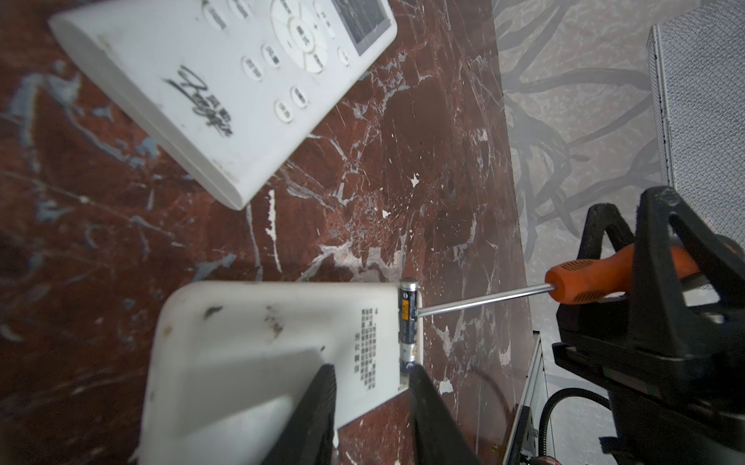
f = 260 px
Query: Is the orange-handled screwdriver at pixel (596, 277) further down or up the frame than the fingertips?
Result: The orange-handled screwdriver at pixel (596, 277) is further up in the frame.
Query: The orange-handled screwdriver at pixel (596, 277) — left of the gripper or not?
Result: No.
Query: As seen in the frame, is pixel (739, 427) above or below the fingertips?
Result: Pixel (739, 427) appears below the fingertips in the frame.
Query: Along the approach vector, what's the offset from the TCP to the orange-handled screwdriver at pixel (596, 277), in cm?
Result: Roughly 5.6 cm.
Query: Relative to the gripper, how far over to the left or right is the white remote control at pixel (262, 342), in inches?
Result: Maybe 1.3 in to the left.
